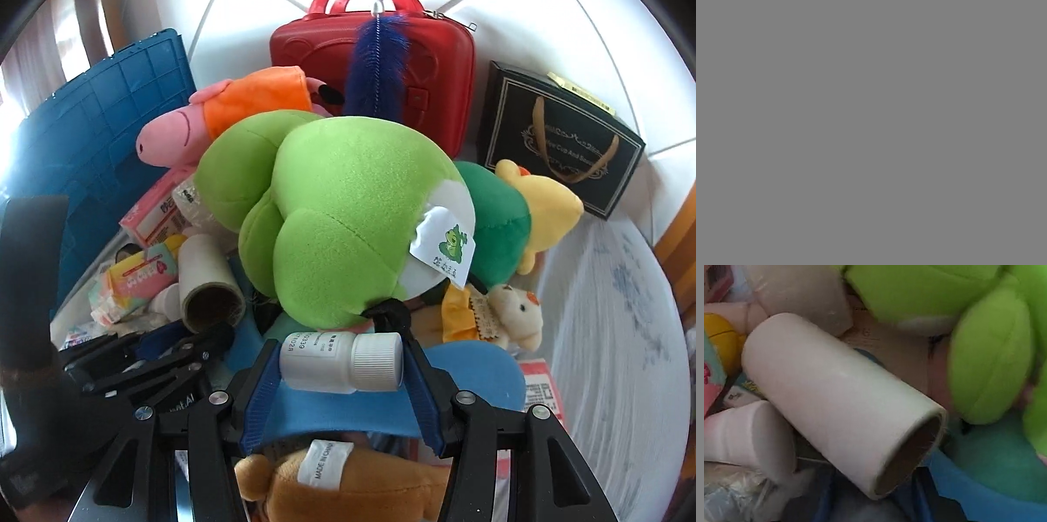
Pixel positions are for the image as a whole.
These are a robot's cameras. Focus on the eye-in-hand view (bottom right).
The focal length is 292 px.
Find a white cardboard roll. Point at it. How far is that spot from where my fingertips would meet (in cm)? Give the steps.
Where the fingertips would meet: at (869, 476), depth ≈ 13.1 cm
White cardboard roll: at (842, 403), depth ≈ 10.6 cm
Ahead = object depth - fingertip depth = 10.6 - 13.1 = -2.5 cm
Right of the fingertips ≈ -1.0 cm
Down from the fingertips ≈ -3.4 cm
Distance = √(ahead² + right² + down²) = √((-2.5)² + (-1.0)² + (-3.4)²) = 4.3 cm
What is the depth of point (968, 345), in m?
0.12
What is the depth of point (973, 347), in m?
0.12
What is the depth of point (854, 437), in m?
0.10
